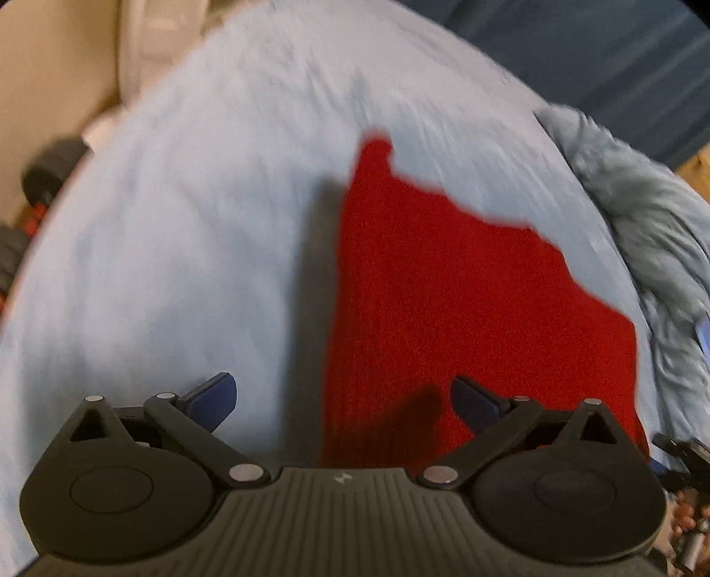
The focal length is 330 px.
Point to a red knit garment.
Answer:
[443,302]

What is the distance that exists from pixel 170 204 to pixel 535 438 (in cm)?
24.3

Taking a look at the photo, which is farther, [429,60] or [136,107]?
[429,60]

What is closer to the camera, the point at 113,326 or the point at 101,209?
the point at 113,326

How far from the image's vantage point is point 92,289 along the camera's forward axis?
0.158 m

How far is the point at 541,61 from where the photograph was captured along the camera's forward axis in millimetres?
843

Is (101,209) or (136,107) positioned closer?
(101,209)

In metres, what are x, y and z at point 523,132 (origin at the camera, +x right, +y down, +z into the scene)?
(0.424, -0.389, 0.619)

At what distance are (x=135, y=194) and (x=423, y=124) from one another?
37.0 centimetres

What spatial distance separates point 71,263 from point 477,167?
47.4 cm

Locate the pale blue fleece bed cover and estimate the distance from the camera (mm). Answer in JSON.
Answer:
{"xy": [199, 221], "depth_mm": 206}

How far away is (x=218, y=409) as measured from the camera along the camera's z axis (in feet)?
0.386

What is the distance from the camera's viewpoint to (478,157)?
429 millimetres

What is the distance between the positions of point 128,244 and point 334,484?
0.647 ft

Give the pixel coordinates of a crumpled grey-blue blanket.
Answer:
[643,213]

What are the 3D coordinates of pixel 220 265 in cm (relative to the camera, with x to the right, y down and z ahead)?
(-7.9, -2.1, 20.0)

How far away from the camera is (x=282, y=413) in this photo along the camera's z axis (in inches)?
7.02

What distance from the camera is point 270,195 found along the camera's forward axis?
23.8 cm

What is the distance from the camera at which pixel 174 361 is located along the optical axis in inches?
6.48

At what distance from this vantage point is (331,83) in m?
0.351
